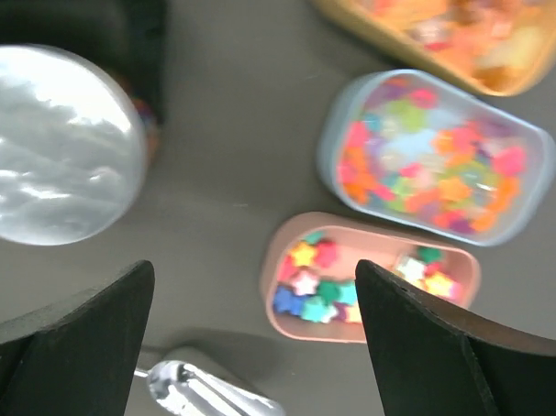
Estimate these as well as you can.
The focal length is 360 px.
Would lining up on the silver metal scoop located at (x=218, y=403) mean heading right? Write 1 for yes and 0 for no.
0

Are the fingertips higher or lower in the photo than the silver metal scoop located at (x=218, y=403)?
higher

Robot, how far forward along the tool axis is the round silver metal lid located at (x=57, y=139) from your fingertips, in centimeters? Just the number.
4.2

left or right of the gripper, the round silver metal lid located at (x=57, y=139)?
left

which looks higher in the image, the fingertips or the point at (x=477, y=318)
the fingertips

